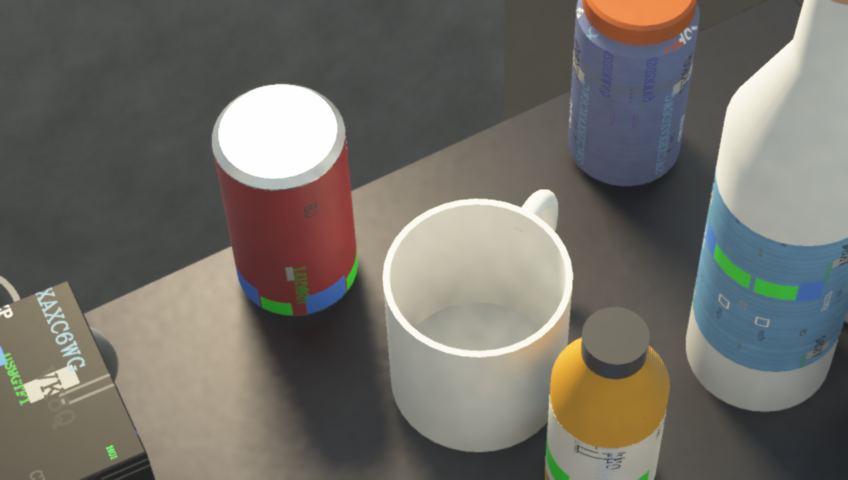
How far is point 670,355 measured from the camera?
95.7 cm

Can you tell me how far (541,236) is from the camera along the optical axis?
899 millimetres

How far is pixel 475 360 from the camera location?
85.3 centimetres

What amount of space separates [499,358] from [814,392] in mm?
190

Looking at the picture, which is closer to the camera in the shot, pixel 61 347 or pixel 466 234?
pixel 61 347

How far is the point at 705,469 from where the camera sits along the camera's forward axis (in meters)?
0.919

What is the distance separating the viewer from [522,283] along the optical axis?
0.946 meters

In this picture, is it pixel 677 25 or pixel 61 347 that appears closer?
pixel 61 347

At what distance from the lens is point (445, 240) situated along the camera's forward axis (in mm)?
922

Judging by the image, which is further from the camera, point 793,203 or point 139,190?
point 139,190

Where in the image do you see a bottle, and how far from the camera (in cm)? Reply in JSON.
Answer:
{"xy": [607, 402], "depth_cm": 81.8}

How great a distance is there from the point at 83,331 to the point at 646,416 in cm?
25.5

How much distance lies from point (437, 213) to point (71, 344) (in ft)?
0.661

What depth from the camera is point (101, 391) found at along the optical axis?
77.9cm

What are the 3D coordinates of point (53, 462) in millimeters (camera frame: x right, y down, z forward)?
(-155, 93, 760)

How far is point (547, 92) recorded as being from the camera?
6.836 ft

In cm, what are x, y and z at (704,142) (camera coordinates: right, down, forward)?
(16.0, -5.6, 103.8)

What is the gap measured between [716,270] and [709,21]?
51.76 inches
